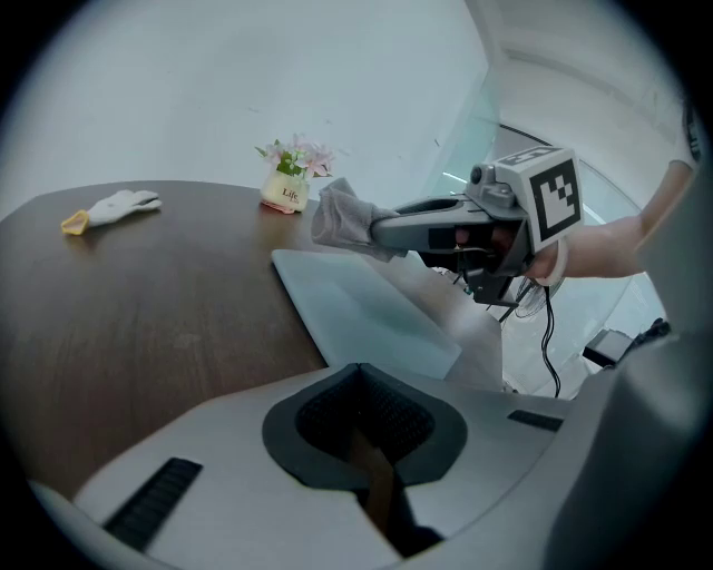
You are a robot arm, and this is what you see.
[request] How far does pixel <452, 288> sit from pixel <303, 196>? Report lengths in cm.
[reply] That's roughly 47.7 cm.
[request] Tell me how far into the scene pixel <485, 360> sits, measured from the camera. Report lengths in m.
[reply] Looks like 0.213 m.
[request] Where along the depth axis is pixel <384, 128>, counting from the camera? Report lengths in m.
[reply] Looks like 0.655 m.
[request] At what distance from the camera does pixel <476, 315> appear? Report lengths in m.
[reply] About 0.346 m from the camera.
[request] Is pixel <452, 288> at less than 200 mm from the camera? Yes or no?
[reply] No.
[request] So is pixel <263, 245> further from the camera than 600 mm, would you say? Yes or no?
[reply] No.
